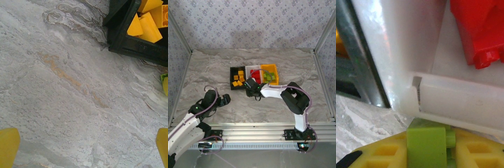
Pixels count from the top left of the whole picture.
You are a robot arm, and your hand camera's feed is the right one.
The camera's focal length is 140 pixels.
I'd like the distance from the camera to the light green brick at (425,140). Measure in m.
0.068

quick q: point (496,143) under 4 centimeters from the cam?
No

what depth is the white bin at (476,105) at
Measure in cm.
5.1

